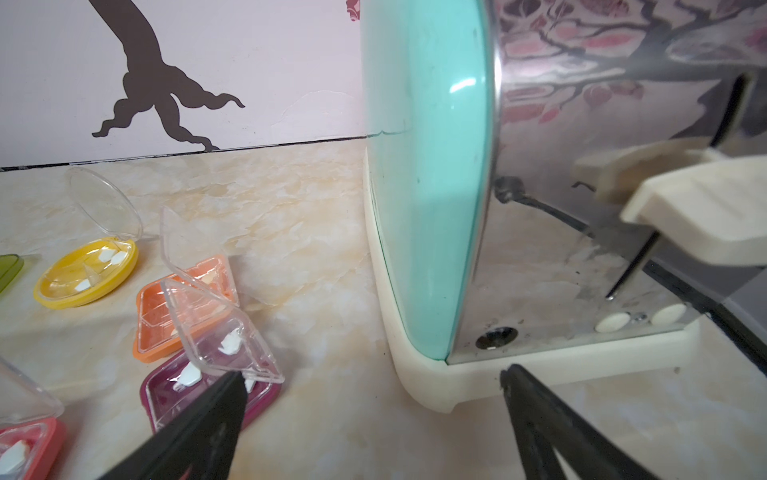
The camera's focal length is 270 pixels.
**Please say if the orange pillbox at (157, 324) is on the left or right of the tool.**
left

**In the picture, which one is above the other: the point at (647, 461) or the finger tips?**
The finger tips.

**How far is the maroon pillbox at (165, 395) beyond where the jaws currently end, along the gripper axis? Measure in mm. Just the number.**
45

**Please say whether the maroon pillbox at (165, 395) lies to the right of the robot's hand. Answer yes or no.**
No.

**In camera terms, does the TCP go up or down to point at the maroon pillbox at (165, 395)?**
down

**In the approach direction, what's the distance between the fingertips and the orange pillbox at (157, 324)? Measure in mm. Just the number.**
90

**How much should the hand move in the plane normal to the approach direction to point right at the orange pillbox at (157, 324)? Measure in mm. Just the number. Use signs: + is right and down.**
-168, 61

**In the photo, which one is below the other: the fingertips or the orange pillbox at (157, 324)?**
The fingertips.

